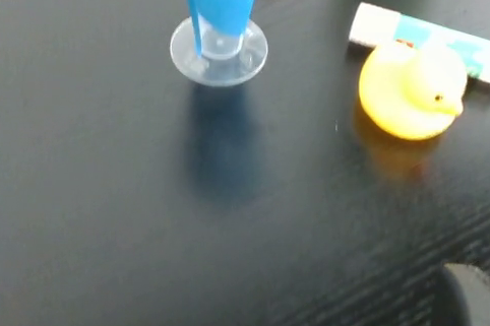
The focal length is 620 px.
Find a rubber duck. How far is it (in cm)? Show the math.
Location: (411, 89)
Edge pixels: (359, 89), (462, 92)
Apparent size = √((462 − 359)² + (92 − 89)²) = 103 px
Actual size ≈ 5.0 cm
Distance = focal length × actual size / apparent size = 620 × 5.0 / 103 = 30.1 cm
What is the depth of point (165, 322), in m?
0.247
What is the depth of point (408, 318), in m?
0.254
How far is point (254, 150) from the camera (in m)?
0.300
